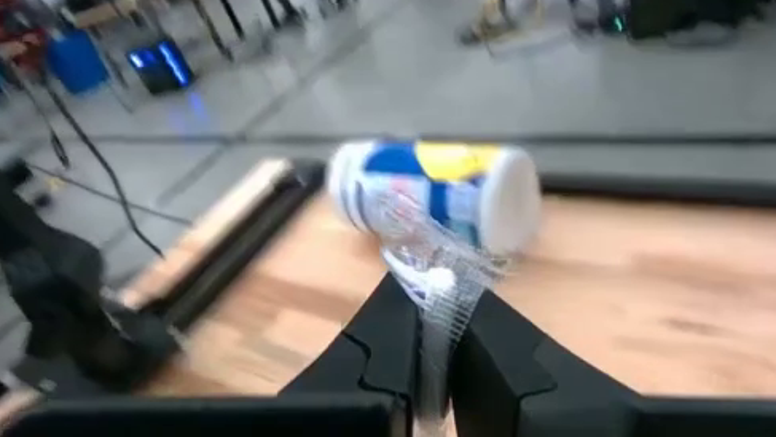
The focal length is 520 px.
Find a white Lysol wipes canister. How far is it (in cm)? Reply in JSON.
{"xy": [469, 184], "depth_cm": 47.7}
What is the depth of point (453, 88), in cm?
302.1
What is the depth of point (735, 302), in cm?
40.3
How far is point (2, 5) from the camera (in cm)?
495.1
